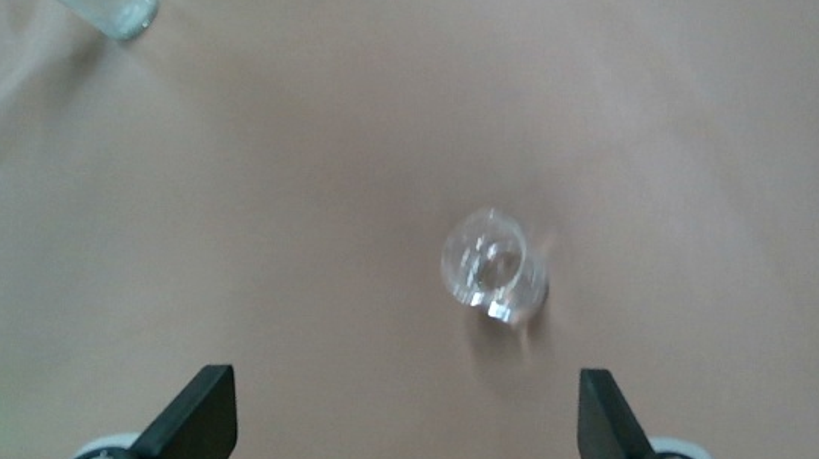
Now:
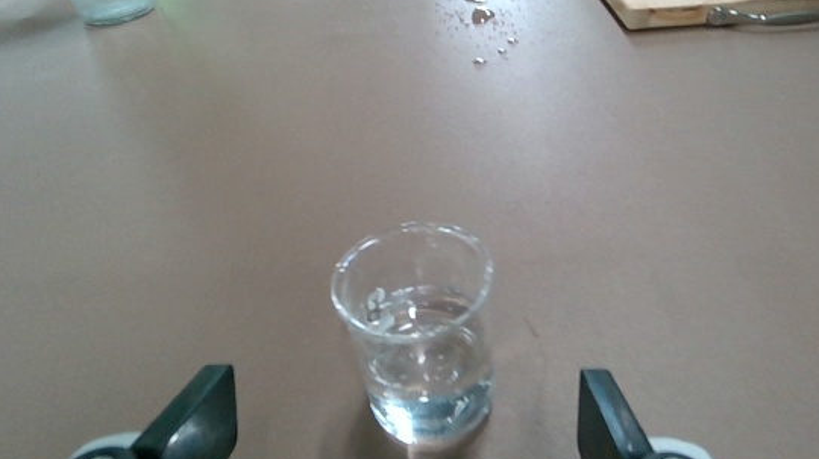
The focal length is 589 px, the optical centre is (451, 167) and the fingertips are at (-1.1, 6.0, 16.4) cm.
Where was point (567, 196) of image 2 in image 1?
[546, 112]
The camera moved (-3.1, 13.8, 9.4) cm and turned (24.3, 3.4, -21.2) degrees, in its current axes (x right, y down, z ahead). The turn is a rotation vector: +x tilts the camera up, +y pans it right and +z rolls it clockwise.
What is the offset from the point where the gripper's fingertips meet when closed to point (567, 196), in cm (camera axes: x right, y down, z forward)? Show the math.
Match in image 1: (546, 112)
Lens distortion: small
Corrected for the turn = (546, 112) rotated by (-24.3, -3.4, 21.2) degrees = (482, 398)
Shift in y = 398 - 196 = 202 px
Pixels from centre = 398 - 167 = 231 px
Depth = (focal length * move down - pixels from centre * move ahead) / shift = (589 * 13.8 - 231 * 9.4) / 202 = (8128.2 - 2171.4) / 202 = 5956.8 / 202 = 29.5 cm
Right of the camera = (x - centre x) * depth / focal length = (567 - 451) * 29.5 / 589 = 5.8 cm
Down from the camera = (y - centre y) * depth / focal length = (196 - 167) * 29.5 / 589 = 1.5 cm
From the fingertips = (right, down, depth) - fingertips = (5.8, 1.5, 29.5) - (-1.1, 6.0, 16.4) = (6.9, -4.5, 13.1) cm
If I closed now, would that point be between the fingertips? no
